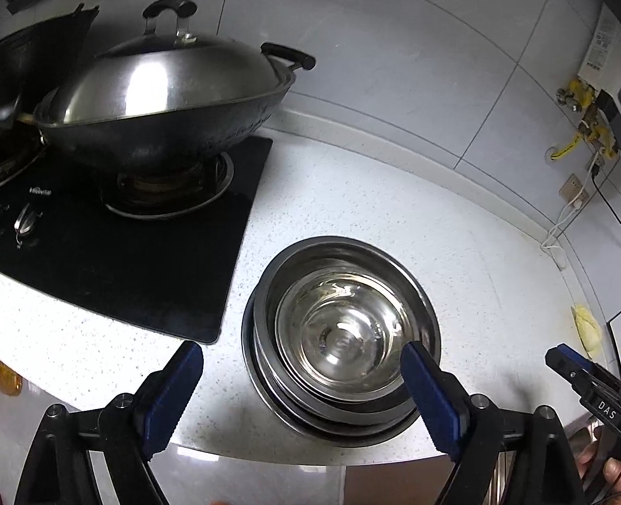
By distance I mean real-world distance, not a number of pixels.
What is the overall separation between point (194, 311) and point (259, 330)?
0.267ft

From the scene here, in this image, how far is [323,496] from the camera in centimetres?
16.3

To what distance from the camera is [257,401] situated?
7.97 inches

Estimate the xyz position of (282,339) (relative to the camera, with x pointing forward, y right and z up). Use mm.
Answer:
(206, -22, -68)

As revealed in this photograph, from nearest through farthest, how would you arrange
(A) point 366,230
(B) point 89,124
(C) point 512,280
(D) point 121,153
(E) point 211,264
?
(B) point 89,124
(D) point 121,153
(E) point 211,264
(A) point 366,230
(C) point 512,280

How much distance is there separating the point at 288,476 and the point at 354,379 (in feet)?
0.345

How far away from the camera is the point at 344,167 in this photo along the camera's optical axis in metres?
0.500

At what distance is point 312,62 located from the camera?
0.324 metres

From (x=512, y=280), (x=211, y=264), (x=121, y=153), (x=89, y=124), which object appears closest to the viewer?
(x=89, y=124)

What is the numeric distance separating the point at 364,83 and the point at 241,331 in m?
0.491

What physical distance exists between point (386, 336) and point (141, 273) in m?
0.255

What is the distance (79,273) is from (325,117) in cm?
51.1

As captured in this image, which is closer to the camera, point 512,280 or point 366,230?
point 366,230

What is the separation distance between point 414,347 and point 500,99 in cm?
62.9

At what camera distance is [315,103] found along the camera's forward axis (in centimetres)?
49.4

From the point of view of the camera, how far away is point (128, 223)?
27.0 cm

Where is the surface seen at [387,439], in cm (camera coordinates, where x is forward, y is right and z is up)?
(19.5, 7.2, -16.6)

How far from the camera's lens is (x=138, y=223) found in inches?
10.82

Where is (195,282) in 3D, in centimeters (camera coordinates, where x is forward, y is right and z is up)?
(25.2, -11.4, -2.9)

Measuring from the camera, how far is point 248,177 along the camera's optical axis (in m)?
0.389

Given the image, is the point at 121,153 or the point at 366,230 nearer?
the point at 121,153

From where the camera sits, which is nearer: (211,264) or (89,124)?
(89,124)

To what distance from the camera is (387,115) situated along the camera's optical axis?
503 mm
